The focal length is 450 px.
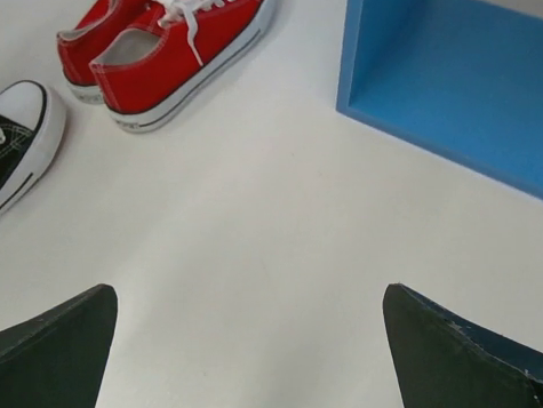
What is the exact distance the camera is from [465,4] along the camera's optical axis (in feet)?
1.581

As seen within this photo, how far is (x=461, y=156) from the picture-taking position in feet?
1.266

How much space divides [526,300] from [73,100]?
44.9 centimetres

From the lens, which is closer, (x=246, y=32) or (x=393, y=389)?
(x=393, y=389)

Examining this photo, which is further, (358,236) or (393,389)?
(358,236)

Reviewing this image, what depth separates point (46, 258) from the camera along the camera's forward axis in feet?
1.206

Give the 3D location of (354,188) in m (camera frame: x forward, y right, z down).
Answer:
(0.385, 0.071, -0.013)

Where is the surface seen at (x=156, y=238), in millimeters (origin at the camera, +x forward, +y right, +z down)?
(371, -97, 29)

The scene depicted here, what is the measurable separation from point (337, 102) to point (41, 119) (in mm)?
268

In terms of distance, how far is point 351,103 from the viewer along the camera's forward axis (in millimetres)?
418

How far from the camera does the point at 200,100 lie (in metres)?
0.448

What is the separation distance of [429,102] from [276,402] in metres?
0.291

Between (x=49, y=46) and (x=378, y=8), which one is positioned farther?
(x=49, y=46)

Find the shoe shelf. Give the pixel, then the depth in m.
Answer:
(489,79), 0.424 m

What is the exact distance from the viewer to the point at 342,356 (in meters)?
0.314

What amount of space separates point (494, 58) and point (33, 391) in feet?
1.542

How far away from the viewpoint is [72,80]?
432 mm

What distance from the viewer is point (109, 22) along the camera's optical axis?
1.367ft
